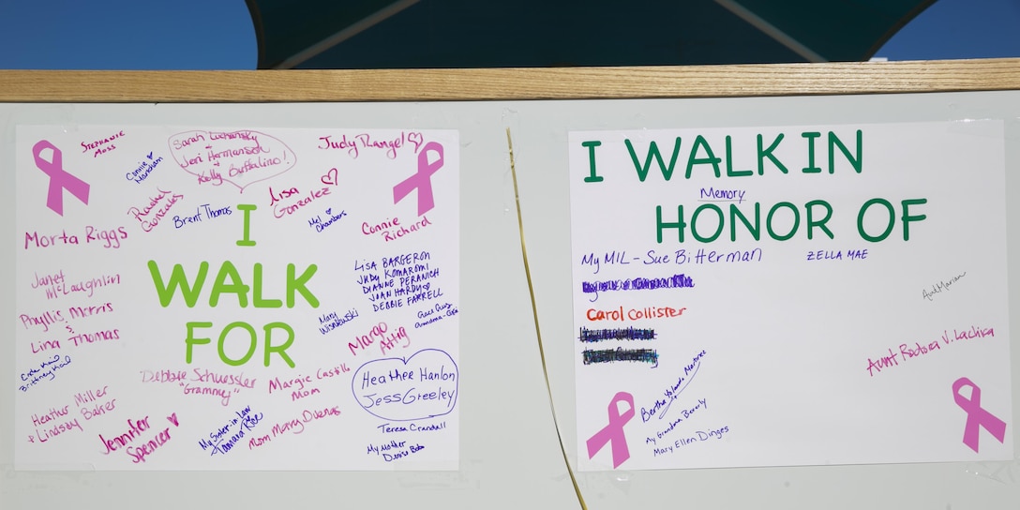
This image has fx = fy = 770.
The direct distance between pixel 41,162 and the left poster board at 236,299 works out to 38 cm.
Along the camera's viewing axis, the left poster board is 122 cm out.
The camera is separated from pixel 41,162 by 122 cm.
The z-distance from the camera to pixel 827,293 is 122 cm.
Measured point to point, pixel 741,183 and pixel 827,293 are 22 cm apart.
